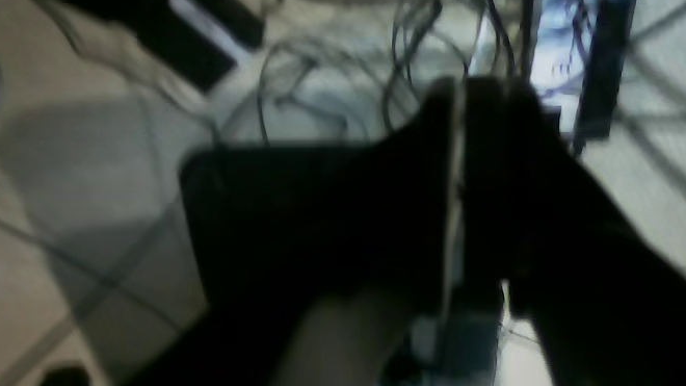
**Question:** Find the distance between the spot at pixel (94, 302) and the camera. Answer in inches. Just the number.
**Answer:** 32.6

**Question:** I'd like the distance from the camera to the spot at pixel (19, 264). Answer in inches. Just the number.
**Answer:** 31.9

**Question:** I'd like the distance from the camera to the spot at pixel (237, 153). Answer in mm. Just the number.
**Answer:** 662

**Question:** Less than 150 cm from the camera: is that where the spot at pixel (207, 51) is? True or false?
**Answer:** True.

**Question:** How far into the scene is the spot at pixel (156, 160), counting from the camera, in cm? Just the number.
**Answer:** 69.2

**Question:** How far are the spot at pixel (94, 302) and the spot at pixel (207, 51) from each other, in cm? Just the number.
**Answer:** 40.4

